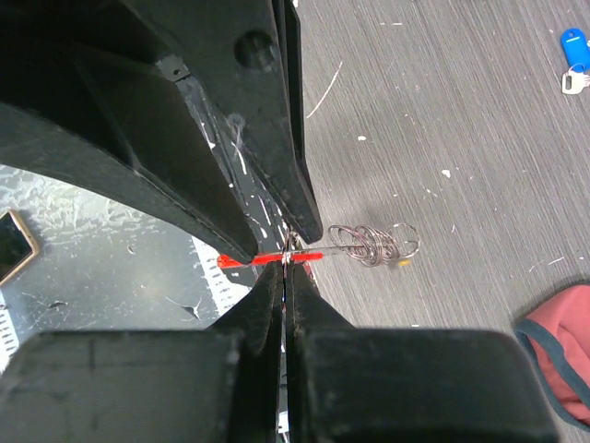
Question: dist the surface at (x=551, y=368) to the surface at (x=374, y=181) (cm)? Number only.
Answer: 28.3

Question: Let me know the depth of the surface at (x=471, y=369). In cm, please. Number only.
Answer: 3.2

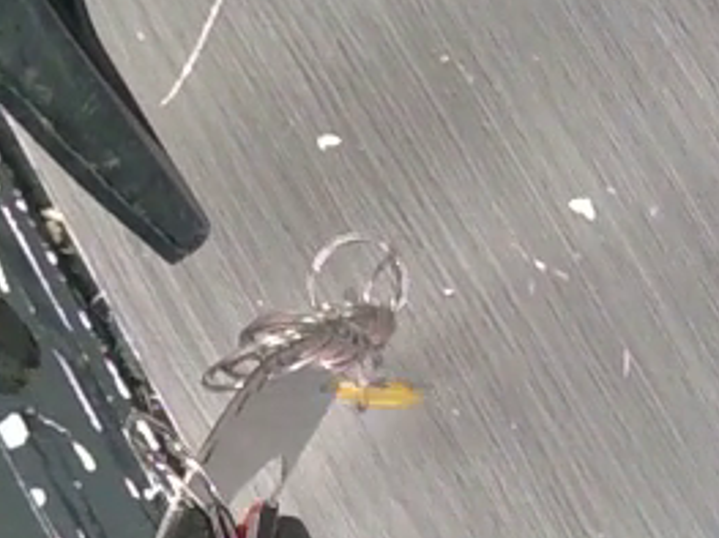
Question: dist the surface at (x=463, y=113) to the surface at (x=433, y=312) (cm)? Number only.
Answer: 8.2

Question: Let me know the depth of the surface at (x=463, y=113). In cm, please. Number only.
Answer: 45.3

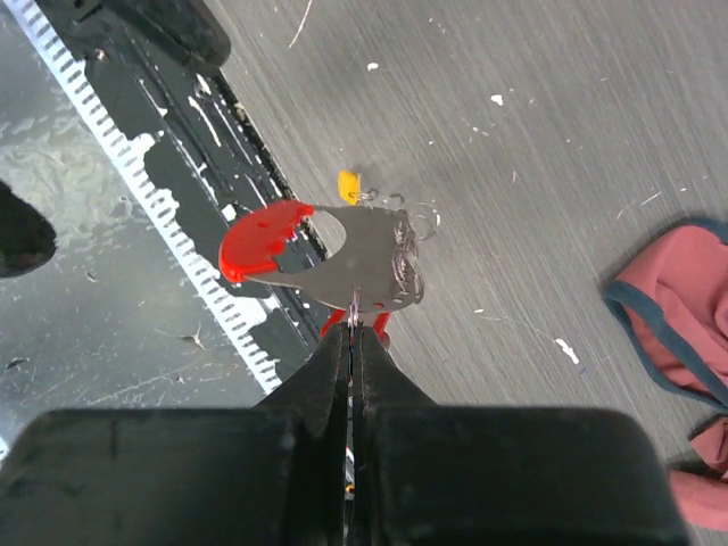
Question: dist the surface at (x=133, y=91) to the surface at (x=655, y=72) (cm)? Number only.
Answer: 43.7

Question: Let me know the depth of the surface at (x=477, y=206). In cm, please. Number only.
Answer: 38.9

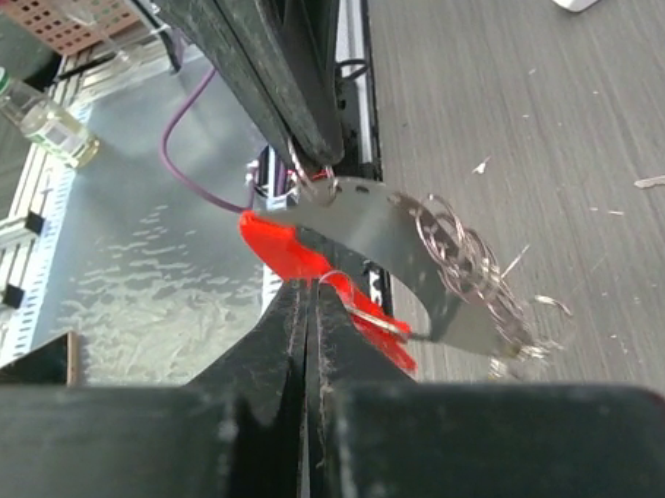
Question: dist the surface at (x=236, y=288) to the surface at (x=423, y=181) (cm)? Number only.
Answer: 22.5

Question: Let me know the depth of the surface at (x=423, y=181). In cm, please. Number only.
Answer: 57.7

